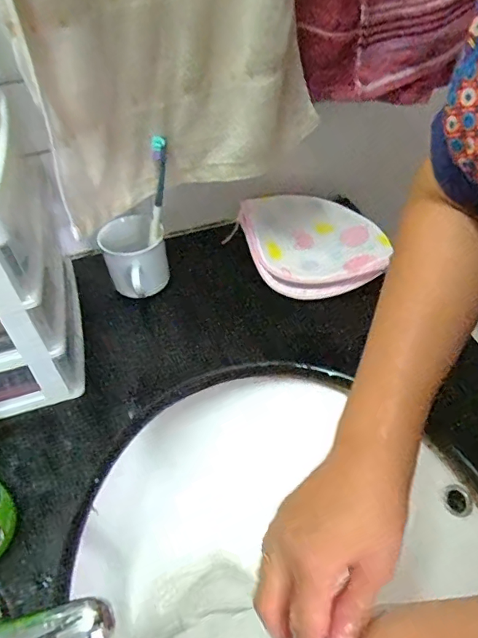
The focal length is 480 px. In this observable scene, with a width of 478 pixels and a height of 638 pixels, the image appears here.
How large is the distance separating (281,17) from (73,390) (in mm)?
392

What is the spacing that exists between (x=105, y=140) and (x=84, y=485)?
0.323 m

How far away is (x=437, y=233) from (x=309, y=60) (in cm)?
23.6

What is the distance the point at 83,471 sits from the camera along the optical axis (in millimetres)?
451

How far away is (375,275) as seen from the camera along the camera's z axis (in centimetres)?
57.9

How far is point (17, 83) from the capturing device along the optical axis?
527mm

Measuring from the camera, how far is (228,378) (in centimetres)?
52.8

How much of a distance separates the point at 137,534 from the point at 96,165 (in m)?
0.388

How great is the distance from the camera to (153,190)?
53.5 centimetres

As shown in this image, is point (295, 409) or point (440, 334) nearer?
point (440, 334)

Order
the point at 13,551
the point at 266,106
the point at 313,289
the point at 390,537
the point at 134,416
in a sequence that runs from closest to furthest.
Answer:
the point at 390,537
the point at 13,551
the point at 266,106
the point at 134,416
the point at 313,289

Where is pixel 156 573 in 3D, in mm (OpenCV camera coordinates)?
(-88, 270, 511)

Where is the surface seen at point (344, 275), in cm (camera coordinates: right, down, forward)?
(12.7, -5.3, 57.8)

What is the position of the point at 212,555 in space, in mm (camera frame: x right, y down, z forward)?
(-29, 257, 522)

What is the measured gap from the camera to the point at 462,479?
0.443 m

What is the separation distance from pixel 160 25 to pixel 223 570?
52.2 cm

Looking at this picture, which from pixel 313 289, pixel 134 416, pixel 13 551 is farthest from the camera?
pixel 313 289

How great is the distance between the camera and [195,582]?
50.5 cm

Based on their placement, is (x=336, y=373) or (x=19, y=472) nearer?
(x=19, y=472)

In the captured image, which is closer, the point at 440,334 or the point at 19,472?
the point at 440,334

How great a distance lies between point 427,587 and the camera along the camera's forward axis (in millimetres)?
420

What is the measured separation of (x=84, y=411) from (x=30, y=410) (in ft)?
0.185

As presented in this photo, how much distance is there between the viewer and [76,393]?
0.500 meters
